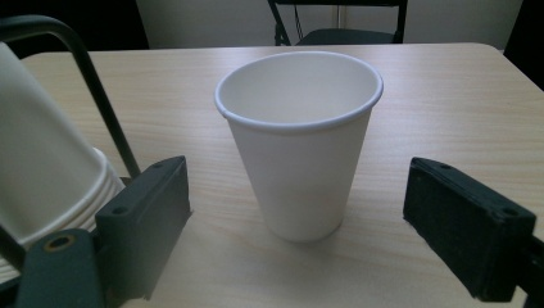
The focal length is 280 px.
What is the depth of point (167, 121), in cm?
29.2
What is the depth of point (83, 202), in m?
0.131
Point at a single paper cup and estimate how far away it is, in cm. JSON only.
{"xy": [299, 140], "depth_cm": 10.6}
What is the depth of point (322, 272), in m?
0.149
